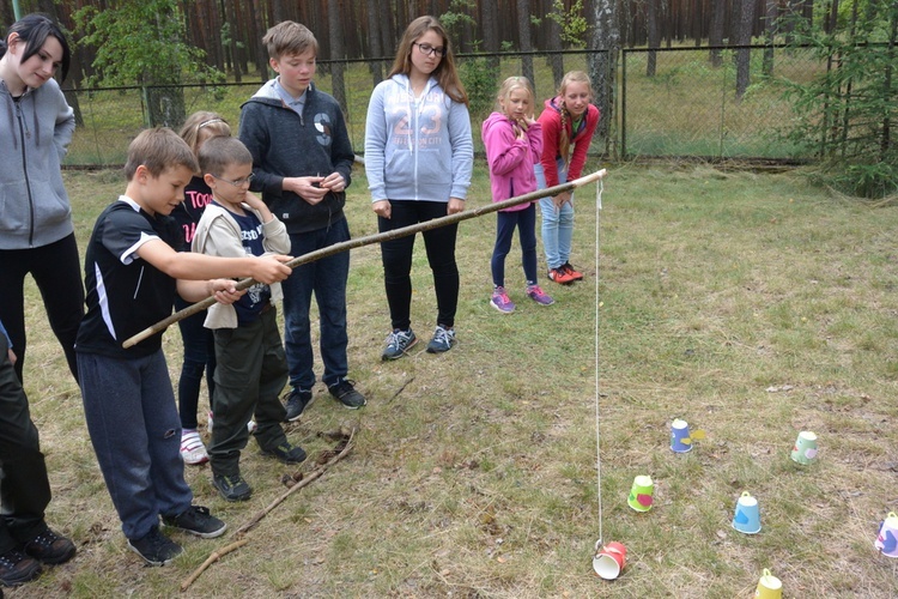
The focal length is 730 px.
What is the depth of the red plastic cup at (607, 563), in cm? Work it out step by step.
Opposite edges: (611, 541), (611, 580)
Actual size ≈ 14.4 cm
Apparent size = 580 − 541 = 39 px
Depth = focal length × actual size / apparent size = 730 × 14.4 / 39 = 269.5 cm
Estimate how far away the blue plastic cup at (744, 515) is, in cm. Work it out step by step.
Opposite edges: (746, 490), (746, 534)
Actual size ≈ 17.1 cm
Apparent size = 534 − 490 = 44 px
Depth = focal length × actual size / apparent size = 730 × 17.1 / 44 = 283.7 cm
